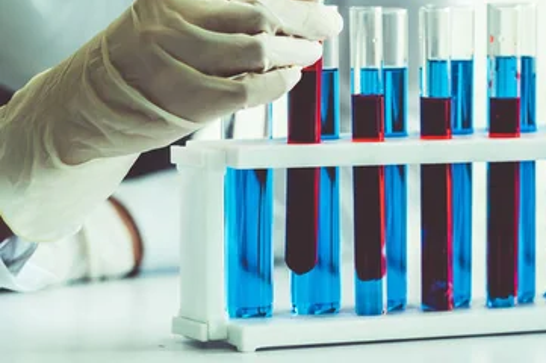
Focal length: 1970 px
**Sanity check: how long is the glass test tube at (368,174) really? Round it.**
approx. 14 cm

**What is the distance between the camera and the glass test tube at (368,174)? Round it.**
approx. 93 cm

